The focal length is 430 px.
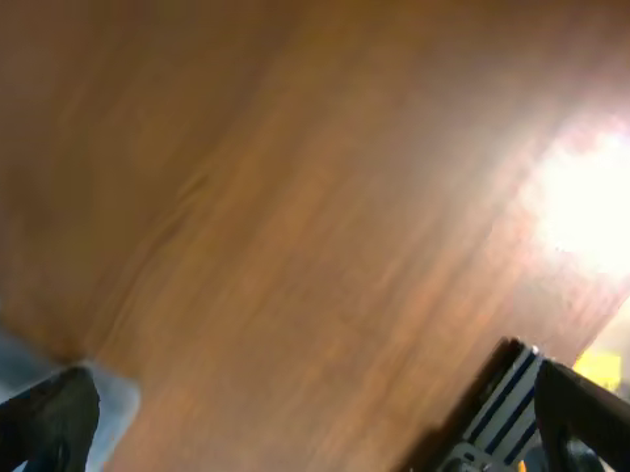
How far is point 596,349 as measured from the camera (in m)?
0.403

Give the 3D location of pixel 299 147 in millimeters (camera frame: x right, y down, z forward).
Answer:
(-14, -81, 388)

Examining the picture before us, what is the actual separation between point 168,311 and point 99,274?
0.252ft

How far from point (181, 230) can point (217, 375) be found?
0.147 metres

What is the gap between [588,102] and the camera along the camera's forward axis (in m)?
0.377

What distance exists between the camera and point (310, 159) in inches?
15.29

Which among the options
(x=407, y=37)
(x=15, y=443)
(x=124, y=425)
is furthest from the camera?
(x=124, y=425)

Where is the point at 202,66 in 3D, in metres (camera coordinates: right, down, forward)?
(-0.102, -0.154, 0.381)

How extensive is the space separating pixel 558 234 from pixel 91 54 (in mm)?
458

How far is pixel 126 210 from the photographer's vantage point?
0.398 meters

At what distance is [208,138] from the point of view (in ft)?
1.274

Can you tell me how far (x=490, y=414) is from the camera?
396 mm

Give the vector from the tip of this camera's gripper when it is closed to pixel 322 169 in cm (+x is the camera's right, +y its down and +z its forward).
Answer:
(1.0, -9.5, 29.5)

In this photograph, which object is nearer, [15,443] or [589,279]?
[15,443]

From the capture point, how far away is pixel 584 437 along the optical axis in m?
0.079

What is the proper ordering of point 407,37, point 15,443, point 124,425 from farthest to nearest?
point 124,425 > point 407,37 > point 15,443

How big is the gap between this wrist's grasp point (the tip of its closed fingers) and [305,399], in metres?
0.345

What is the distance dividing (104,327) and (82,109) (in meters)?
0.210

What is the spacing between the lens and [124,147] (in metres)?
0.391

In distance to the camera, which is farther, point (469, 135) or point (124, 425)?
point (124, 425)

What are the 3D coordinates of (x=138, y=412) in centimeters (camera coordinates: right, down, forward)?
(-17.8, 17.8, 42.1)

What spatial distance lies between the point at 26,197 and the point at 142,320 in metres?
0.163

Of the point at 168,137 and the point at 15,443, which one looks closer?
the point at 15,443

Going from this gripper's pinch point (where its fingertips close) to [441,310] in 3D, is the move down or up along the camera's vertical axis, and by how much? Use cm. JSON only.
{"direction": "down", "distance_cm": 3.5}

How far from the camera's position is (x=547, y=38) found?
0.372m

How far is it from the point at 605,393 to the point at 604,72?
15.48 inches

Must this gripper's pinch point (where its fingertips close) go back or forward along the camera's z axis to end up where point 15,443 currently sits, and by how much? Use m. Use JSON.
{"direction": "back", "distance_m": 0.027}
